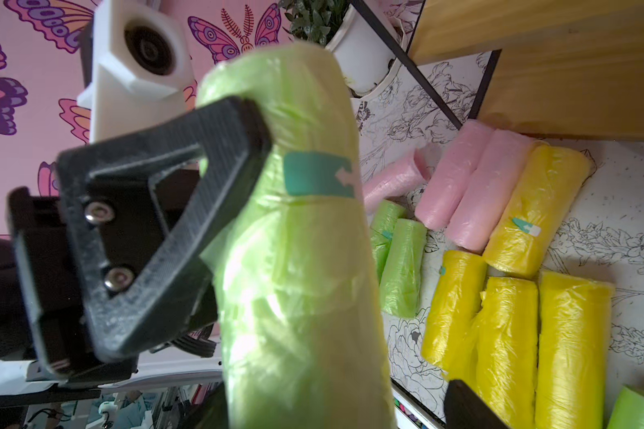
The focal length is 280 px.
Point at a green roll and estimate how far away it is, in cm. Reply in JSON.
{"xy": [399, 285], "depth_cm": 39.6}
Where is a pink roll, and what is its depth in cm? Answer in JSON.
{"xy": [440, 198], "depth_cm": 38.3}
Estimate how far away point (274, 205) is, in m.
0.066
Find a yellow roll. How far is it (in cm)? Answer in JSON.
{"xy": [574, 299], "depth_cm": 25.6}
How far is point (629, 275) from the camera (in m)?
0.266
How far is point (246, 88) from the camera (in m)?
0.068
